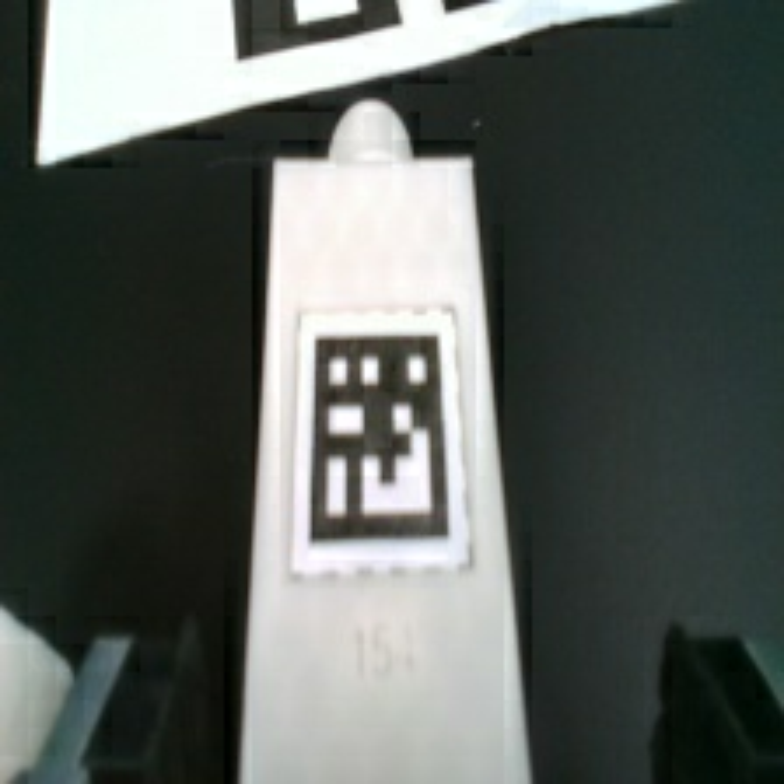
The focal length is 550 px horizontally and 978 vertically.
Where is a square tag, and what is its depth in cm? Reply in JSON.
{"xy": [379, 481], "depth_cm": 7.8}
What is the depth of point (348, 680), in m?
0.069
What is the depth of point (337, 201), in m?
0.094
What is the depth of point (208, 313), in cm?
13.0
